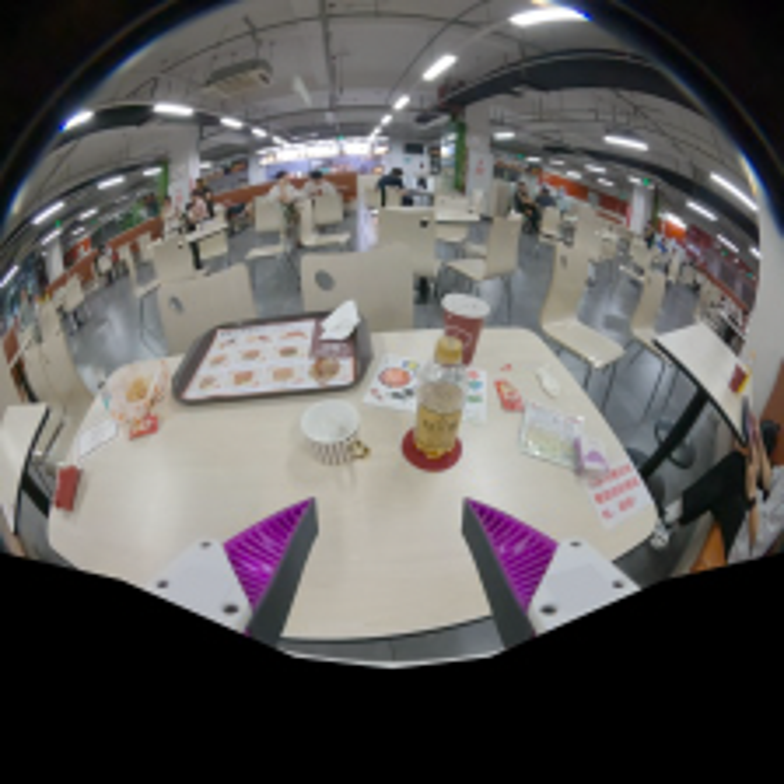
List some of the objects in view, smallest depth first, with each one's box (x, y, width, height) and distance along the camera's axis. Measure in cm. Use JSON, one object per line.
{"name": "red and white paper", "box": [588, 462, 66, 66], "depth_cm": 36.6}
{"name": "striped white mug", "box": [301, 402, 70, 64], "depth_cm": 43.0}
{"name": "red round coaster", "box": [402, 430, 60, 42], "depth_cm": 43.7}
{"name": "red condiment packet", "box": [130, 416, 28, 25], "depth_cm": 44.6}
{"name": "red paper cup", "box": [441, 294, 49, 70], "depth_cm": 52.2}
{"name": "red condiment packet", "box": [494, 382, 31, 31], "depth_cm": 55.3}
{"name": "brown serving tray", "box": [172, 312, 202, 94], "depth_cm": 62.0}
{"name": "white crumpled napkin", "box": [322, 301, 38, 39], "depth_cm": 67.1}
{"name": "beige chair", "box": [158, 266, 101, 88], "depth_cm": 79.2}
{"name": "beige chair", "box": [301, 242, 112, 90], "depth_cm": 89.9}
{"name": "beige chair", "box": [539, 245, 84, 143], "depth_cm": 136.7}
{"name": "beige chair", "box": [378, 206, 63, 74], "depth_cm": 160.4}
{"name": "beige chair", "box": [448, 217, 74, 101], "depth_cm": 173.0}
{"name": "beige chair", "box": [298, 200, 52, 48], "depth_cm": 255.5}
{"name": "beige chair", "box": [312, 192, 34, 36], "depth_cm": 336.8}

